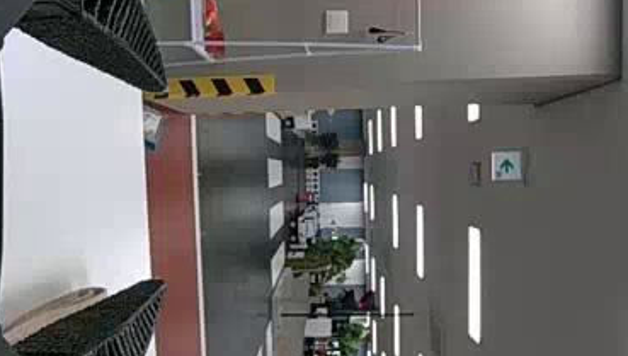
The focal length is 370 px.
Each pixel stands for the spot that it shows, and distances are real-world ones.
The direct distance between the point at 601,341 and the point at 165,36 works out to 10 ft.
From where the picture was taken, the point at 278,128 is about 27 ft away.
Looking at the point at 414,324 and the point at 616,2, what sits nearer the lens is the point at 616,2.
